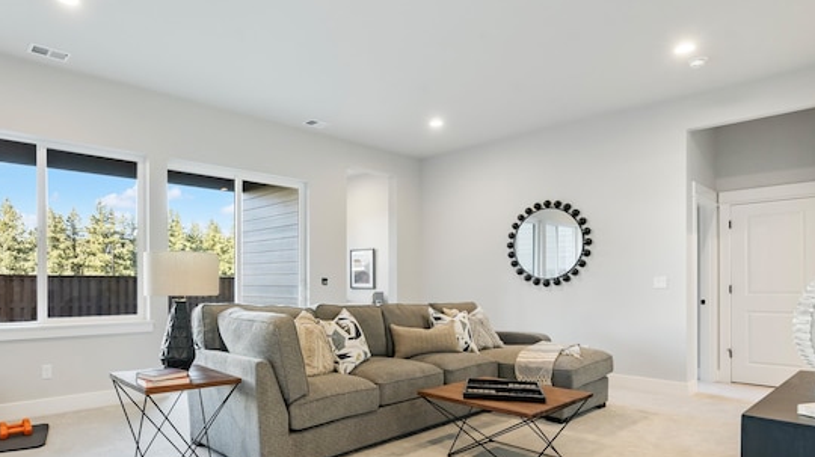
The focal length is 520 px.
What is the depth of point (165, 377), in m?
2.760
